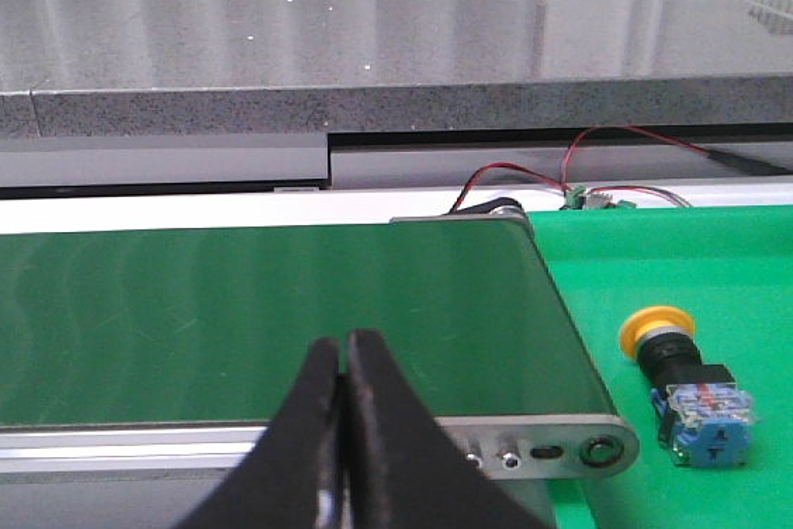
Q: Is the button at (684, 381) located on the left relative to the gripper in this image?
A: no
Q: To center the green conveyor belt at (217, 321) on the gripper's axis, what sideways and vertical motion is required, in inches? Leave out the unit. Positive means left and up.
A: [+2.3, -3.6]
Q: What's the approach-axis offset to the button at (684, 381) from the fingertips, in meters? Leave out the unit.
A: 0.176
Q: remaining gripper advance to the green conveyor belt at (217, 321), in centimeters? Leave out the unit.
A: 17.7
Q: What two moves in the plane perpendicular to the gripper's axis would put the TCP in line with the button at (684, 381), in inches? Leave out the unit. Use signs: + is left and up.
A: [-6.1, -4.8]
